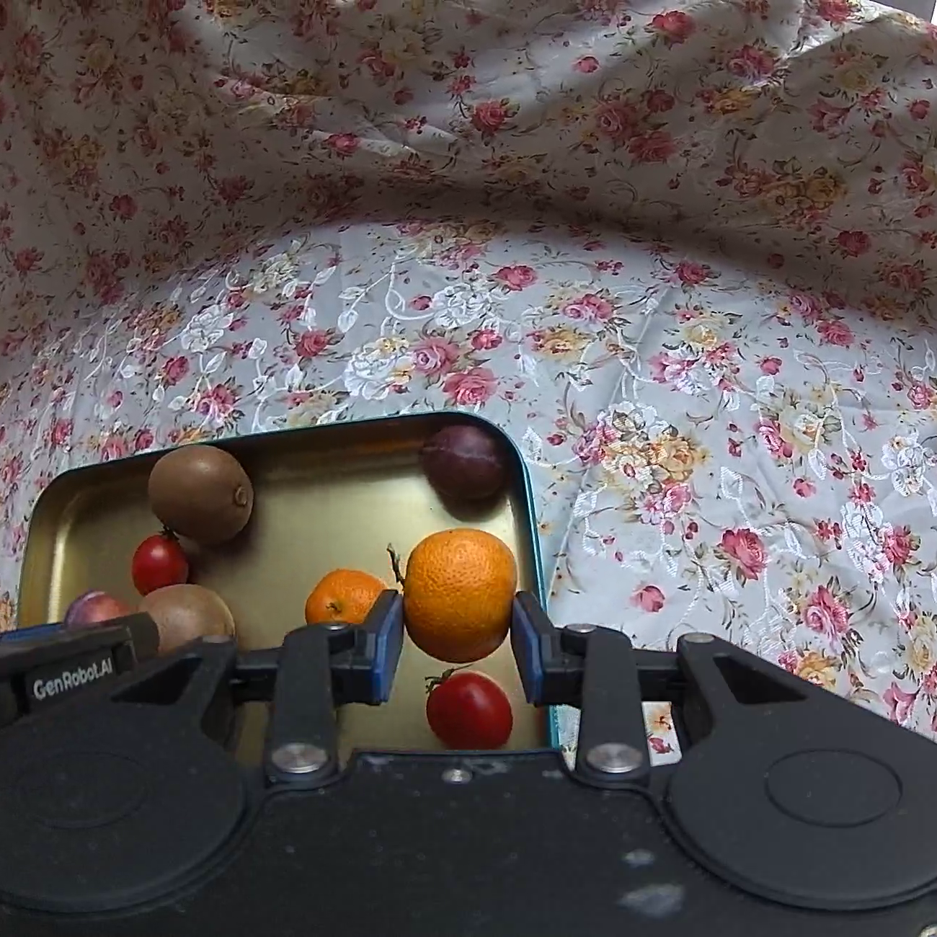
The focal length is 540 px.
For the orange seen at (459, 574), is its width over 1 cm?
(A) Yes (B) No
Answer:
A
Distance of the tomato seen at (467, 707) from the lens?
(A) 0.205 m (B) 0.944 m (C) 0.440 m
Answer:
A
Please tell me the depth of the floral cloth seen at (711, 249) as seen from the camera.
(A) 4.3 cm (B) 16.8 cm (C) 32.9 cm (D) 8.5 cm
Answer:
C
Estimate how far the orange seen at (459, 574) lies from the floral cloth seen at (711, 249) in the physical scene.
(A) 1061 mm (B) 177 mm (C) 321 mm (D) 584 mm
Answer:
C
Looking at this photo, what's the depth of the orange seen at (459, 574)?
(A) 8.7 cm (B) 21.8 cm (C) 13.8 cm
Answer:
C
